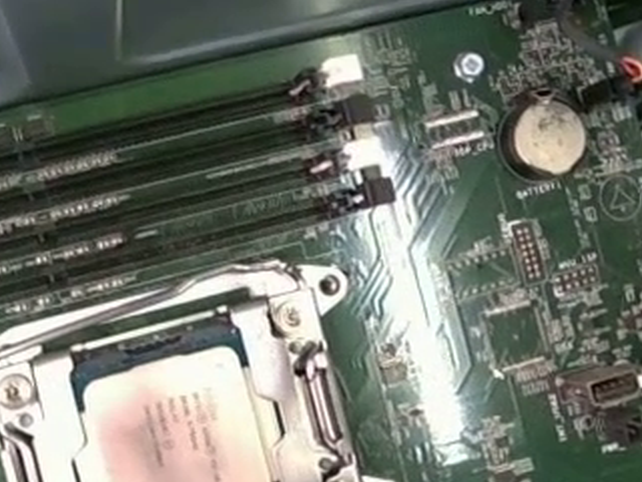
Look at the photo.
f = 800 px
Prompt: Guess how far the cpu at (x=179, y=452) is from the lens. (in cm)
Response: 18.8

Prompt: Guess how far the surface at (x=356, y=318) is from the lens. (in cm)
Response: 21.0

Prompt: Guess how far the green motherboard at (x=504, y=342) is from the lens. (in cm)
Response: 22.0

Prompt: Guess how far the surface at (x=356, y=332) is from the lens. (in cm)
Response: 21.0

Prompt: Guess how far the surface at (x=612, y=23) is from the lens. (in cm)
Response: 25.2

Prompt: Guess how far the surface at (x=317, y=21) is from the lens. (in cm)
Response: 20.4

